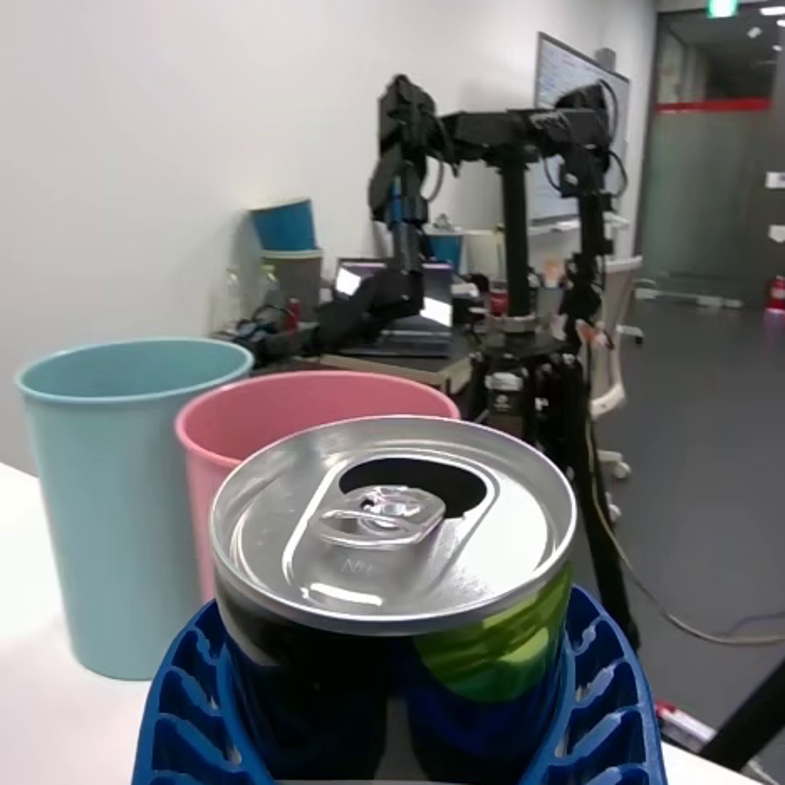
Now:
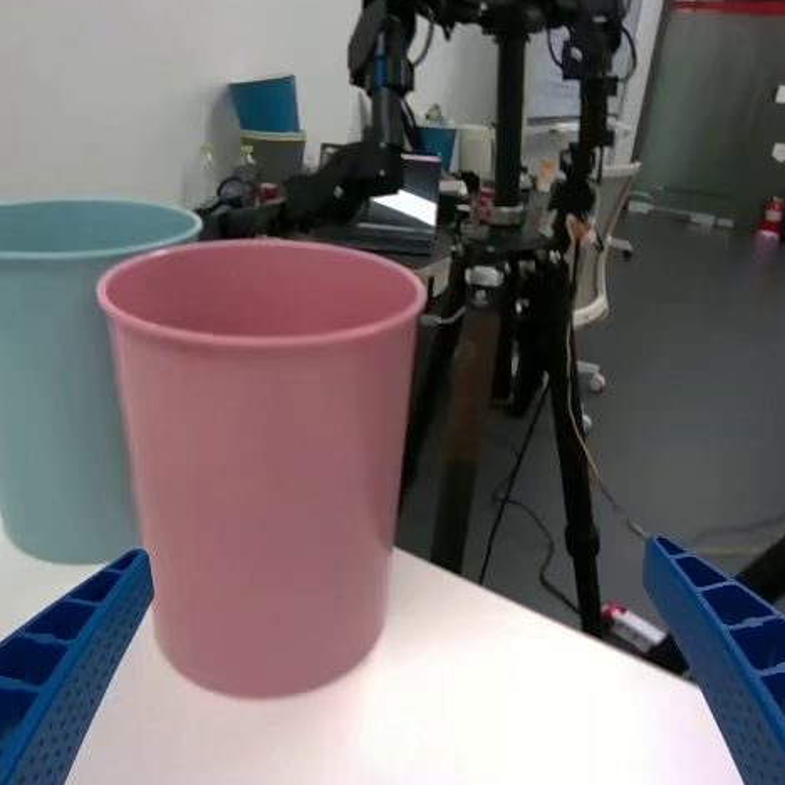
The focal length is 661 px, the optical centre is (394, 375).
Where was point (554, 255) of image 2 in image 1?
[568, 358]
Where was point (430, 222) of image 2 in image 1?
[445, 323]
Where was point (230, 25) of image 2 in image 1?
[250, 159]
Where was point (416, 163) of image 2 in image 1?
[429, 271]
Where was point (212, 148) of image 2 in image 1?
[236, 269]
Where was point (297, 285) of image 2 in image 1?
[343, 409]
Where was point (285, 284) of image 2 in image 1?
[332, 409]
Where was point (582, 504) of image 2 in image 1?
[618, 597]
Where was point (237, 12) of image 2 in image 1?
[256, 147]
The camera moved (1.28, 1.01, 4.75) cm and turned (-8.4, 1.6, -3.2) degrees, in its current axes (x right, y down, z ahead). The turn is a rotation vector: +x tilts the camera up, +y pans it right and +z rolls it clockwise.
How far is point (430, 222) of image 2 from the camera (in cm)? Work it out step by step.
Same point in image 1: (445, 323)
Lens distortion: small
Without the rotation = (445, 323) rotated by (8.4, -1.6, 3.2) degrees = (433, 226)
Disparity in y = 226 − 222 = 4 px, too small to triangulate
Depth ≈ 189.6 cm
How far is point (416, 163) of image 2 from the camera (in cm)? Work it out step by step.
Same point in image 1: (429, 271)
Lens distortion: small
Without the rotation = (429, 271) rotated by (8.4, -1.6, 3.2) degrees = (420, 171)
Disparity in y = 171 − 163 = 8 px, too small to triangulate
Depth ≈ 190.3 cm
